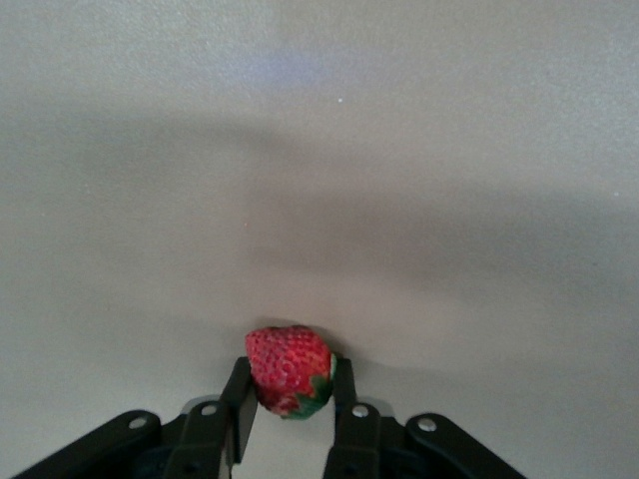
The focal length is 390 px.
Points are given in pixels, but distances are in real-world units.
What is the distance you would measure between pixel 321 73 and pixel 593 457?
0.19m

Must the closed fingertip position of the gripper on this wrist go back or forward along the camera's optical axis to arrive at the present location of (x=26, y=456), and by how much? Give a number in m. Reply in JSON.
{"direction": "forward", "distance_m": 0.026}

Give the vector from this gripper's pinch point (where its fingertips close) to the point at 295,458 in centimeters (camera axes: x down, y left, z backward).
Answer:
(3.9, 0.1, -1.1)

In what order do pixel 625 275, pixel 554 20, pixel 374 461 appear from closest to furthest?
pixel 374 461
pixel 554 20
pixel 625 275

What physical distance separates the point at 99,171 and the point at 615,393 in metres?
0.22

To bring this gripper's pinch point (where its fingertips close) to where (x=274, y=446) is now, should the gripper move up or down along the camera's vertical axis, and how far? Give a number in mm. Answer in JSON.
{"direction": "down", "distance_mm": 33}

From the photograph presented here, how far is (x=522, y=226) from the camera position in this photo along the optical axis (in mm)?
135

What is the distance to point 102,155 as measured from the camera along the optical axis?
14.1 centimetres

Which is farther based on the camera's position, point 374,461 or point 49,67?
point 49,67

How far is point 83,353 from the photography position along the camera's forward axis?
16.8 cm

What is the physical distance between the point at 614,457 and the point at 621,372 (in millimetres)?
41

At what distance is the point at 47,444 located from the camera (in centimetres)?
18.6

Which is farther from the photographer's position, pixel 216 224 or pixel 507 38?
pixel 216 224

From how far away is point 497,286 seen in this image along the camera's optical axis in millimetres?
142

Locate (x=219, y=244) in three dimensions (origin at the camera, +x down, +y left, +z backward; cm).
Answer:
(0.2, 3.9, -14.8)

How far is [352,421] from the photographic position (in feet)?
0.37

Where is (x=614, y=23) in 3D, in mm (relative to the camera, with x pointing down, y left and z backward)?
(-65, -88, -115)

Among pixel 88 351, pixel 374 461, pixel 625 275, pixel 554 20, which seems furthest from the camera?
pixel 88 351

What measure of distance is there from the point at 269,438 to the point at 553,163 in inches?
6.28

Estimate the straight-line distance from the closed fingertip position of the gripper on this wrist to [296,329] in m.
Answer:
0.03

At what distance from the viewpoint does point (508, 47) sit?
0.392 ft

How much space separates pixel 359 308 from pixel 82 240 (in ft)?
0.37

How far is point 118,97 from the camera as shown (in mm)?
135

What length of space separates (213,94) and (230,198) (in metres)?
0.04

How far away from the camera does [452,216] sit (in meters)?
0.14

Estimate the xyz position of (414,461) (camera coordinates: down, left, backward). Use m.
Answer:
(0.060, -0.025, -0.103)
